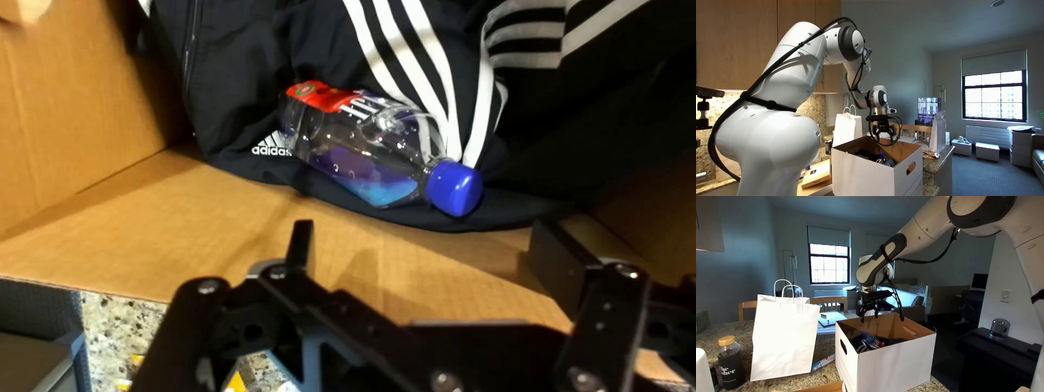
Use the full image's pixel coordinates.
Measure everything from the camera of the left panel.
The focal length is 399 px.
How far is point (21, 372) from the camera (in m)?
1.478
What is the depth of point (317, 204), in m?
0.300
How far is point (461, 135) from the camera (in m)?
0.258
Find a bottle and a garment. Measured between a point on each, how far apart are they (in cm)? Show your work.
Bottle: pixel (375, 143), depth ≈ 25.1 cm
Garment: pixel (245, 65), depth ≈ 28.1 cm
Offset across the image ≈ 10.8 cm
Depth offset = 28.1 − 25.1 = 3.0 cm
Distance = √(offset across the image² + depth offset²) = √(10.8² + 3.0²) = 11.2 cm
